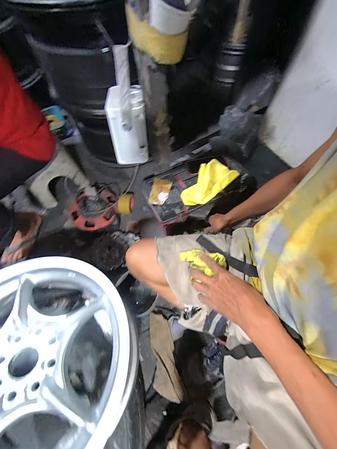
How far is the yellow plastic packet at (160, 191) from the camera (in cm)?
68.4
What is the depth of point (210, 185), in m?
0.665
